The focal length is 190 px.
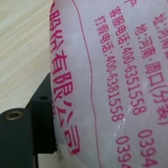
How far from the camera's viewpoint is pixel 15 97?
116mm

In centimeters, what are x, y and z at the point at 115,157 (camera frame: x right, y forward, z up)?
(1.0, 6.1, -2.4)

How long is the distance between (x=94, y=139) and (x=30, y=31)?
4.02 inches

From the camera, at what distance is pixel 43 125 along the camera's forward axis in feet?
0.278

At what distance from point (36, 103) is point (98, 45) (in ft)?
0.122

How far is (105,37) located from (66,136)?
0.143 ft

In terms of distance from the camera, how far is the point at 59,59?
8.4 cm

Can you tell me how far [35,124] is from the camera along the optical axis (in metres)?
0.085

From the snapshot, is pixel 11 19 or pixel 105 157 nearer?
pixel 105 157

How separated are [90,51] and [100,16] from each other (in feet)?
0.055

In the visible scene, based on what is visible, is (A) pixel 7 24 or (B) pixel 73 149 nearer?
(B) pixel 73 149

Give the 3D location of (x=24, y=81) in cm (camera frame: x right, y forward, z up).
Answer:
(-3.6, 12.1, 0.1)

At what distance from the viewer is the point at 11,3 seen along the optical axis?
15.6 cm

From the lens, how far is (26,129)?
7.5 centimetres

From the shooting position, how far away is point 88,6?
86 millimetres

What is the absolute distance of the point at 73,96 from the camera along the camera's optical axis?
0.077 m

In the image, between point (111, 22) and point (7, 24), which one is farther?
point (7, 24)

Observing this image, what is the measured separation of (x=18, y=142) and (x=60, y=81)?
28 millimetres

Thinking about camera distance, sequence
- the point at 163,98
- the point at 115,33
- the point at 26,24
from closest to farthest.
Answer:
the point at 163,98 < the point at 115,33 < the point at 26,24

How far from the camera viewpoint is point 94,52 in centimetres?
8.0

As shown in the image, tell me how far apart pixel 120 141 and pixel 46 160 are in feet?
0.166

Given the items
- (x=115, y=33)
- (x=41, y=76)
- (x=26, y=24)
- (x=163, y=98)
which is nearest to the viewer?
(x=163, y=98)

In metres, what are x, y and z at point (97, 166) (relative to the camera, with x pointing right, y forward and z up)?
(0.005, 0.064, -0.028)
